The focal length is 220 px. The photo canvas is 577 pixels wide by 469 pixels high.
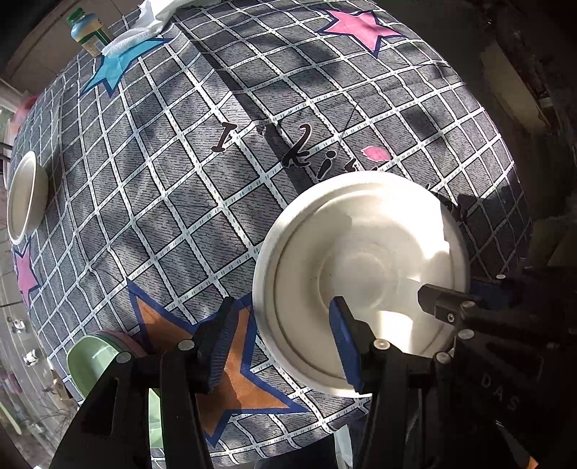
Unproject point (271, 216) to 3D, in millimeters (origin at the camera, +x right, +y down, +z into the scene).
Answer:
(-12, -24, 184)

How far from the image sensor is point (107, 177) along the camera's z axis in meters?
0.18

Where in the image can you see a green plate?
(97,364)

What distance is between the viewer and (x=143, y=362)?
0.07 m

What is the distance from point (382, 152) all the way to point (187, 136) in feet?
0.63

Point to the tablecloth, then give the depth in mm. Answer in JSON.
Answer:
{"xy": [216, 180], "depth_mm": 182}

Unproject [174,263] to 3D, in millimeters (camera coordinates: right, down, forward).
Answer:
(-101, 17, 186)

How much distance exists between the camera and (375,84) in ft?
0.61

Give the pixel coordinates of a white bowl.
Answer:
(25, 196)

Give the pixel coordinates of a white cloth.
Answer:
(144,28)

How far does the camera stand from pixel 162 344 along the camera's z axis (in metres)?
0.19

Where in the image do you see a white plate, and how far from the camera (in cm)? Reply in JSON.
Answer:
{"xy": [360, 281], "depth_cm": 16.7}

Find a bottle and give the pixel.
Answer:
(88, 32)

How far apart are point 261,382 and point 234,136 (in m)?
0.23

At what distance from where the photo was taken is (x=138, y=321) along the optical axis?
7.37 inches

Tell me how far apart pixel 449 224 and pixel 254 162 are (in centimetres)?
16.8

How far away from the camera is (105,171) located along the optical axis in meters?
0.18

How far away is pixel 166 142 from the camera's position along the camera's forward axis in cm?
18.2

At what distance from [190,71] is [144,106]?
6.7 centimetres

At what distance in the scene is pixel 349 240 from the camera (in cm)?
16.4
